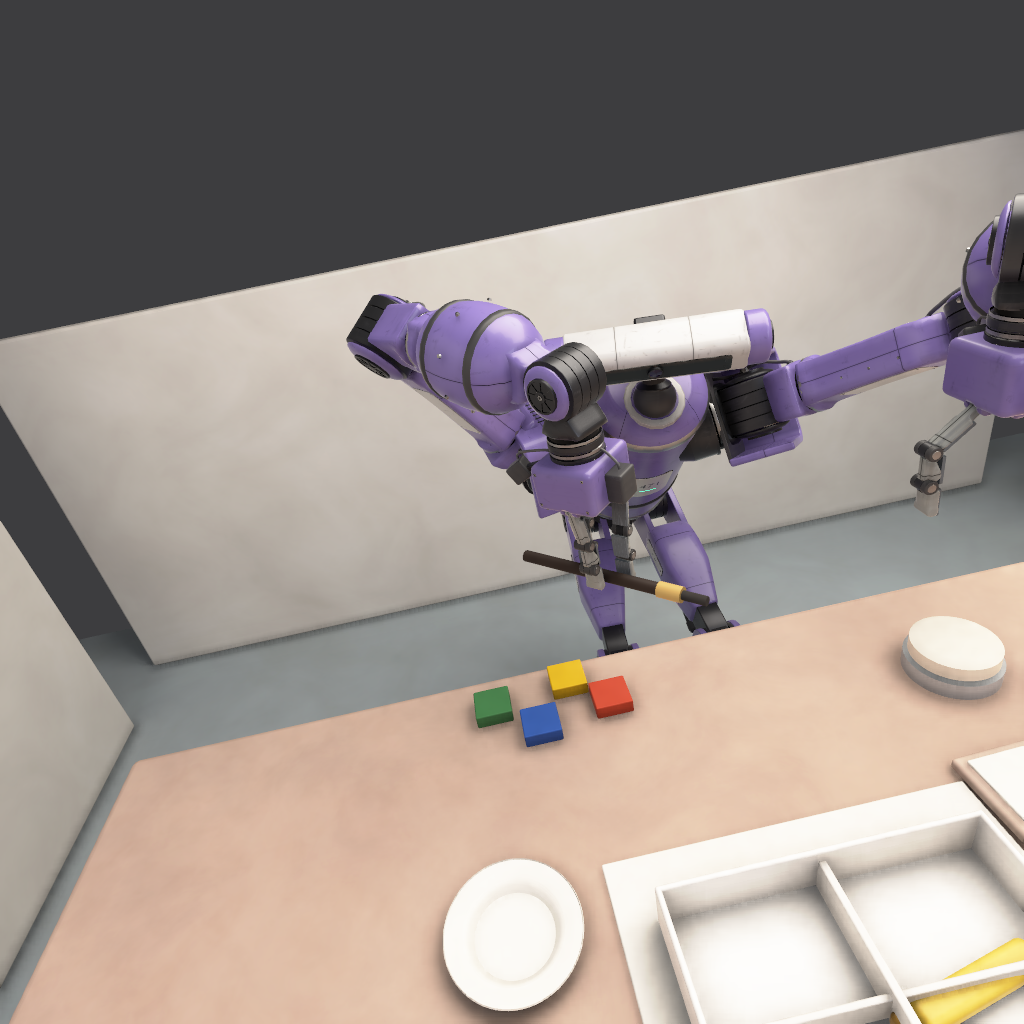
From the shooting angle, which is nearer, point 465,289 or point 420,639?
point 465,289

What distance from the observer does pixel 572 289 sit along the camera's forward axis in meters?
1.933

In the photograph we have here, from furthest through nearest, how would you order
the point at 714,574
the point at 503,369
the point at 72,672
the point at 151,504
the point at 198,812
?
the point at 714,574, the point at 151,504, the point at 72,672, the point at 198,812, the point at 503,369

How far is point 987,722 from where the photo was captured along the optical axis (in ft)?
2.468

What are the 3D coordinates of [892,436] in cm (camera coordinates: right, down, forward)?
(136.9, -27.2, 231.6)

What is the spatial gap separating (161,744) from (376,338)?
178.0 cm

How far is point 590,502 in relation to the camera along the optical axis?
2.272 feet

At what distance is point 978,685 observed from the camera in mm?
772

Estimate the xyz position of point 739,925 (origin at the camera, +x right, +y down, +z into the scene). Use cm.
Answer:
(21.4, 38.9, 60.5)

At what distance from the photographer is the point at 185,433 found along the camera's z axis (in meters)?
1.988

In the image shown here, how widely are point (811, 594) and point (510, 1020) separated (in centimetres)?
181.4

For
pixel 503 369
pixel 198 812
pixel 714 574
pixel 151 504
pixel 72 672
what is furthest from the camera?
pixel 714 574

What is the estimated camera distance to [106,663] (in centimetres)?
245.0

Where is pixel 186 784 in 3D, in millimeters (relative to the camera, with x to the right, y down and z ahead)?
(-447, 374, 884)

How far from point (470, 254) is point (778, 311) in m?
0.991

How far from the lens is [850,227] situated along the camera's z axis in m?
1.951

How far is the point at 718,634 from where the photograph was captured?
956 millimetres

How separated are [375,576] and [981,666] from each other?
187.3 cm

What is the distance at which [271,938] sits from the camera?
67.9 centimetres

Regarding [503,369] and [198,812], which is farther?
[198,812]

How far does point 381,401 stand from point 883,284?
163.6 cm

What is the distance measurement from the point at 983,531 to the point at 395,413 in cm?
203.9
